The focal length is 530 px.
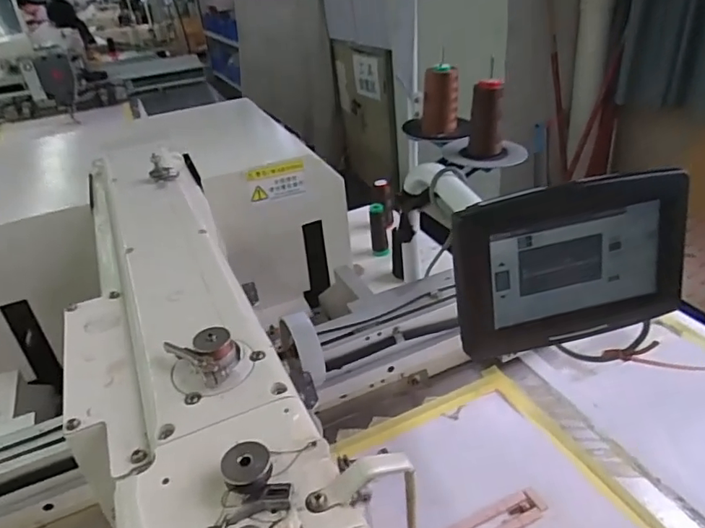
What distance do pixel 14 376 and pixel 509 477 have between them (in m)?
0.550

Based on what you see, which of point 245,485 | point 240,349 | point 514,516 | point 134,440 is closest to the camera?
point 245,485

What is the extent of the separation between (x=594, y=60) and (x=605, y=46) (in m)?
0.067

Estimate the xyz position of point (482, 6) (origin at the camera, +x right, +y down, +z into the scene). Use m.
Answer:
(0.427, -0.851, 1.746)

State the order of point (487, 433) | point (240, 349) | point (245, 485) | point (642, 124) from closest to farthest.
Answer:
point (245, 485) → point (240, 349) → point (487, 433) → point (642, 124)

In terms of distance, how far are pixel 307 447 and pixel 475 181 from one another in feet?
5.913

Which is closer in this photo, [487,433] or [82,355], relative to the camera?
[82,355]

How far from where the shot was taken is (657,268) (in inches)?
18.41

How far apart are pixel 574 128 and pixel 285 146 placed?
57.63 inches

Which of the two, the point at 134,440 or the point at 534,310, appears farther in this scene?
the point at 534,310

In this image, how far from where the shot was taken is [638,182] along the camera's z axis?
0.440 metres

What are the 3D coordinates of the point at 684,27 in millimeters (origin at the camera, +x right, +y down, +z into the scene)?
(974, -694, 1555)

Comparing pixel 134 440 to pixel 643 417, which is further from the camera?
pixel 643 417

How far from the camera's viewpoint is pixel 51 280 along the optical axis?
68.5 cm

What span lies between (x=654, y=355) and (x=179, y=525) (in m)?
0.670

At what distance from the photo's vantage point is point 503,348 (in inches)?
18.37

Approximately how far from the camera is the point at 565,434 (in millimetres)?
587

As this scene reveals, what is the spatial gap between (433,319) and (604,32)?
5.412 feet

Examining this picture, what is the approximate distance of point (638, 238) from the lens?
45.3cm

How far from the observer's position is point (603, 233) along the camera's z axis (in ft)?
1.467

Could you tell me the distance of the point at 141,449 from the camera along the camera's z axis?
0.308 m

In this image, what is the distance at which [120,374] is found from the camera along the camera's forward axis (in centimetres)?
37.0

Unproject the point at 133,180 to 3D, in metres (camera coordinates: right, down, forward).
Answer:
(-0.268, -0.102, 0.647)
